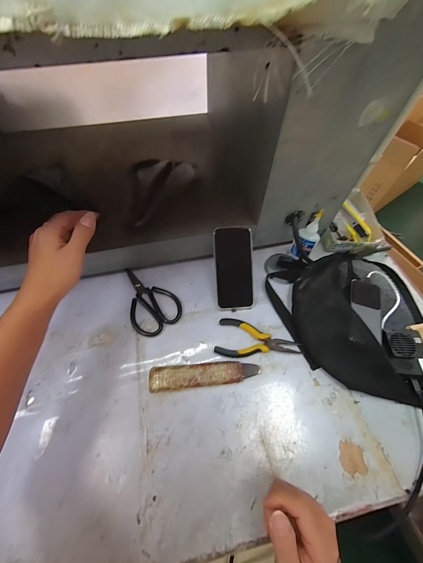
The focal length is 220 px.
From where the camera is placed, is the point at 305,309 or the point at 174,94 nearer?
the point at 305,309

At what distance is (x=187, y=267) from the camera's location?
0.50 meters

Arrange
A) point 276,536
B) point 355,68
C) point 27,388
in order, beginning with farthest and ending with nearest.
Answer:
1. point 27,388
2. point 355,68
3. point 276,536

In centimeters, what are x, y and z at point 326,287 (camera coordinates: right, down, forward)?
(21.4, 1.1, 40.8)

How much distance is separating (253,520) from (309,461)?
4.28 inches

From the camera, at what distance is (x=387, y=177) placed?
1414 mm

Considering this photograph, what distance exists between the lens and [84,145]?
1.963 ft

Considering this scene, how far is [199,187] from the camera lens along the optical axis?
48.9 centimetres

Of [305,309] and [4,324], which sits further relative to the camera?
[305,309]

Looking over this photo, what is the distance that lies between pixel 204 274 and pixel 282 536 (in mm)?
394

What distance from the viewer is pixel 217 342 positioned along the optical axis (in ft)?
1.37

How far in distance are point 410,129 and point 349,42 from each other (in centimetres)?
203.0

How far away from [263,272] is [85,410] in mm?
424

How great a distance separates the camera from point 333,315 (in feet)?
1.30

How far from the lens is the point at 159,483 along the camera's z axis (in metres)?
0.32

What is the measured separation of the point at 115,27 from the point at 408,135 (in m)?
2.23

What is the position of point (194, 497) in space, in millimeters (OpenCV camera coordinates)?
(-23, 306, 311)

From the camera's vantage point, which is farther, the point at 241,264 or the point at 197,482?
the point at 241,264

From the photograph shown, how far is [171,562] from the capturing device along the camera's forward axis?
27.9cm

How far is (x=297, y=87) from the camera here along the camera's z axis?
0.26 m

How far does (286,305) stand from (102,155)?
0.61 meters

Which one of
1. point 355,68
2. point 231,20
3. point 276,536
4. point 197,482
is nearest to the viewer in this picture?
point 231,20

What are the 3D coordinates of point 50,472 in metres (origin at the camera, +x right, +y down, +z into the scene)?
(-0.242, 0.287, 0.328)
